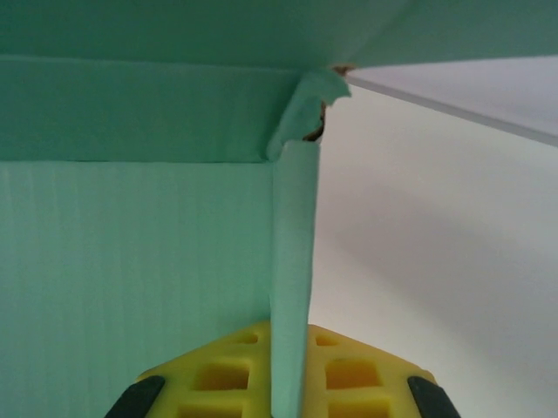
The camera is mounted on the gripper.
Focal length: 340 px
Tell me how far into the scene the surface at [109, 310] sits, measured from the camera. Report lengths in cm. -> That's 9.9 centimetres.
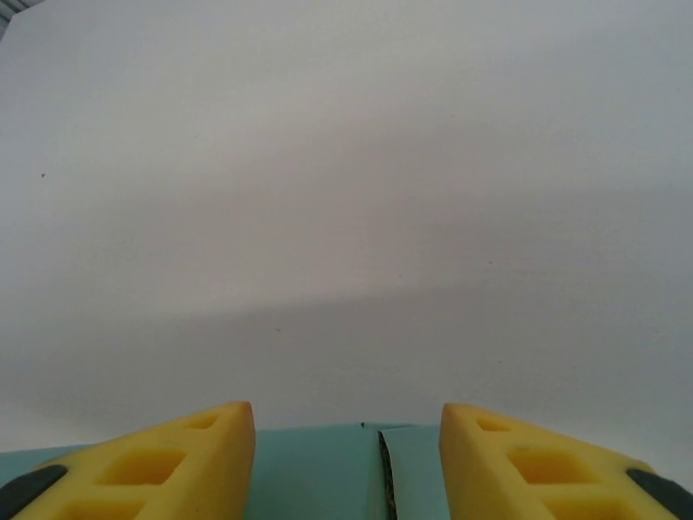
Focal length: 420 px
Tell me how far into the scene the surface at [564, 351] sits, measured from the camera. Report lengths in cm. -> That's 17.2 centimetres.
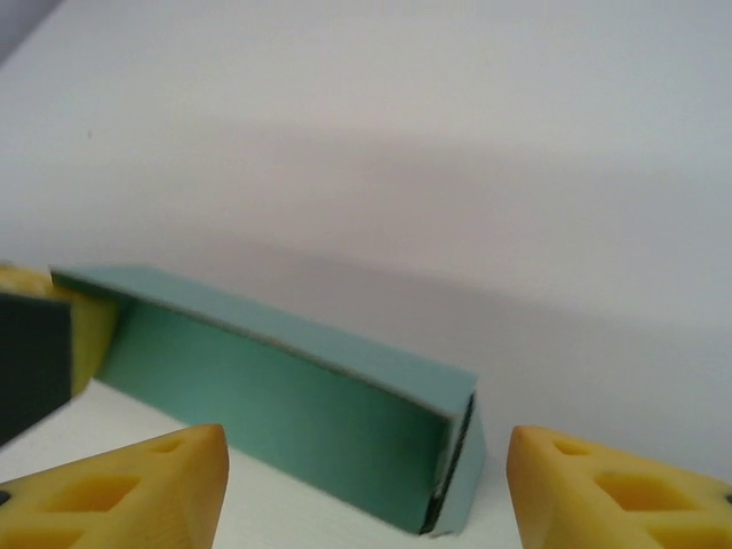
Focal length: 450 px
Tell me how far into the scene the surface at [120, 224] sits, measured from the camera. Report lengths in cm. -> That's 36.3 centimetres.
